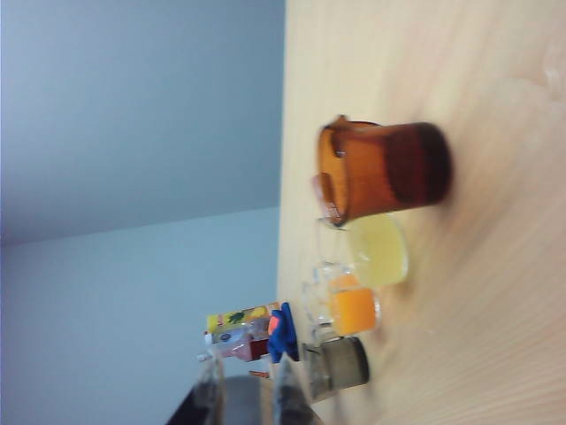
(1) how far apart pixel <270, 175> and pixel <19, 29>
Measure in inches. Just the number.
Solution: 60.3
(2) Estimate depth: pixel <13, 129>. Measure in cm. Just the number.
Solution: 183.4
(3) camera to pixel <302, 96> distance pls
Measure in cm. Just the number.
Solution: 53.5
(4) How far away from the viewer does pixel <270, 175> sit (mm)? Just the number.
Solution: 2661
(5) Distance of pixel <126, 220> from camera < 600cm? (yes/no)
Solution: Yes.
